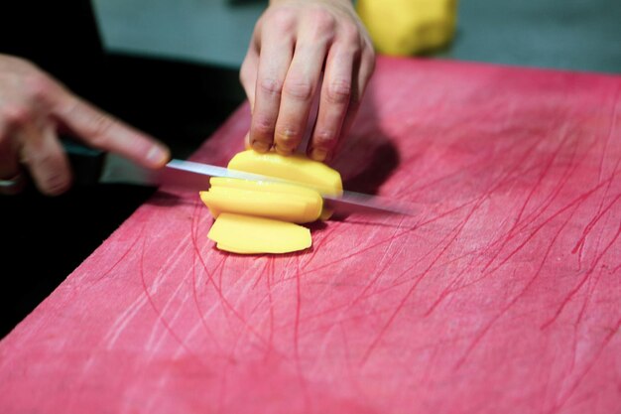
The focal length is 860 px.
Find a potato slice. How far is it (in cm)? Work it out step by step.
Position in the image: (265, 203)
Opposite edges: (200, 198), (321, 207)
Size in the image = √((321 − 200)² + (207 − 198)²) = 121 px
Real size ≈ 7.9 cm
Depth = focal length × real size ÷ size in the image = 860 × 7.9 ÷ 121 = 56.1 cm
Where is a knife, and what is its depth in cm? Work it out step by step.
Position in the image: (202, 175)
Opposite edges: (104, 166), (414, 210)
Size in the image = √((414 − 104)² + (210 − 166)²) = 313 px
Real size ≈ 21.8 cm
Depth = focal length × real size ÷ size in the image = 860 × 21.8 ÷ 313 = 59.9 cm
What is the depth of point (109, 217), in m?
0.639
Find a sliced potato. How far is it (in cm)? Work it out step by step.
Position in the image: (258, 234)
Opposite edges: (209, 230), (310, 239)
Size in the image = √((310 − 209)² + (239 − 230)²) = 101 px
Real size ≈ 6.7 cm
Depth = focal length × real size ÷ size in the image = 860 × 6.7 ÷ 101 = 57.0 cm
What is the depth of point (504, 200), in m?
0.604
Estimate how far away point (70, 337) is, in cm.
51.7
